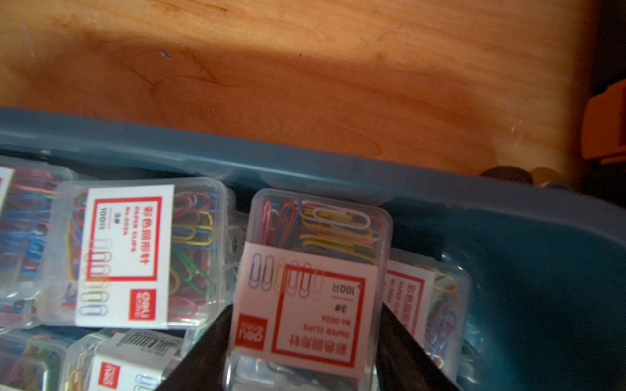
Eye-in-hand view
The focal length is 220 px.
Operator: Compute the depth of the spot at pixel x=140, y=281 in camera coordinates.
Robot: About 8.1 cm
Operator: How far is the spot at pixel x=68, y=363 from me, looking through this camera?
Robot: About 10.7 cm
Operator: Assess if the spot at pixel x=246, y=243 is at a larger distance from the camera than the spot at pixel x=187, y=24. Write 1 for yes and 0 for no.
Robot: 0
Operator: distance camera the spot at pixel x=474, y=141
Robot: About 12.5 cm
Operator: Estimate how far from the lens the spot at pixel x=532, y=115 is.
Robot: About 12.3 cm
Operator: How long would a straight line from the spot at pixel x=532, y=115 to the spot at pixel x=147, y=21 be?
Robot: About 24.5 cm
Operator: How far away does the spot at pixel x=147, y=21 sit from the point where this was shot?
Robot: About 14.7 cm
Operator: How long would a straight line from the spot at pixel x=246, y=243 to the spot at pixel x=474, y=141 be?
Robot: About 13.4 cm
